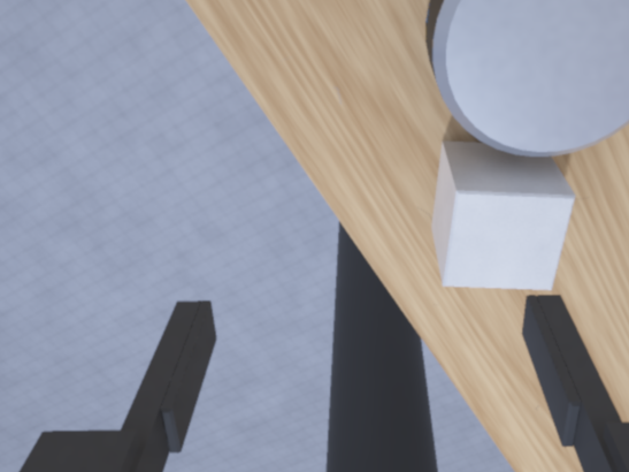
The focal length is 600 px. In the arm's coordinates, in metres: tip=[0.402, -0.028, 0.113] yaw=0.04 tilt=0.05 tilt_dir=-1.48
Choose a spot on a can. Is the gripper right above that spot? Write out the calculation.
Can: pixel (553, 29)
Going straight down, the gripper lands at: (364, 100)
Error right in the image ~ 0.063 m
Error up in the image ~ 0.039 m
Image right, in the arm's axes = (cos(yaw), sin(yaw)) = (cos(0.04), sin(0.04)) = (0.999, 0.040)
Image up, in the arm's axes = (-sin(yaw), cos(yaw)) = (-0.040, 0.999)
Move = error right * image right + error up * image up = 0.063 * (0.999, 0.040) + 0.039 * (-0.040, 0.999) = (0.061, 0.041) m
New position = tip + move = (0.402, -0.028) + (0.061, 0.041) = (0.463, 0.013) m
Length of the move = sqrt(0.061**2 + 0.041**2) = 0.073 m
Lined up (within 0.02 m)? 0.073 >= 0.02, so no
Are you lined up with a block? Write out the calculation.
Block: pixel (499, 218)
Going straight down, the gripper lands at: (364, 100)
Error right in the image ~ 0.050 m
Error up in the image ~ -0.030 m
Image right, in the arm's axes = (cos(yaw), sin(yaw)) = (cos(0.04), sin(0.04)) = (0.999, 0.040)
Image up, in the arm's axes = (-sin(yaw), cos(yaw)) = (-0.040, 0.999)
Move = error right * image right + error up * image up = 0.050 * (0.999, 0.040) + (-0.030) * (-0.040, 0.999) = (0.051, -0.028) m
New position = tip + move = (0.402, -0.028) + (0.051, -0.028) = (0.453, -0.056) m
Length of the move = sqrt(0.051**2 + (-0.028)**2) = 0.058 m
Lined up (within 0.02 m)? 0.058 >= 0.02, so no
